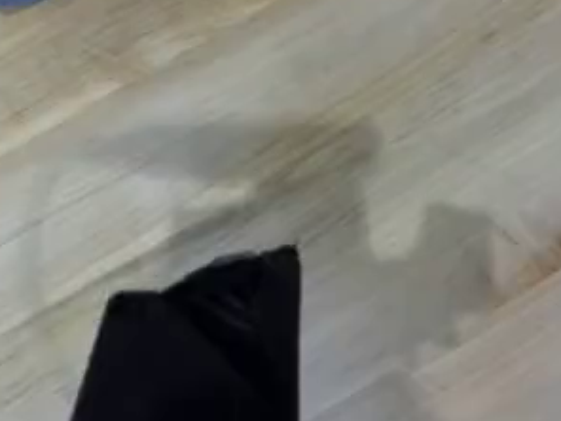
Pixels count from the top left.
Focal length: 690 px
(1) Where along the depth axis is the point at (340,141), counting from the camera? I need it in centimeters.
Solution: 41.6 cm
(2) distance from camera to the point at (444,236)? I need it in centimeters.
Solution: 41.7 cm
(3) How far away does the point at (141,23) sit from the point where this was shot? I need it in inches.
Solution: 16.3 in
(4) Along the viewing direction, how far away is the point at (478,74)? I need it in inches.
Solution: 16.5 in
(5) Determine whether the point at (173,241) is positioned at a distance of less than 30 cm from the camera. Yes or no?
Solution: No
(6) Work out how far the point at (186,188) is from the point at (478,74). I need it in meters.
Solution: 0.190 m
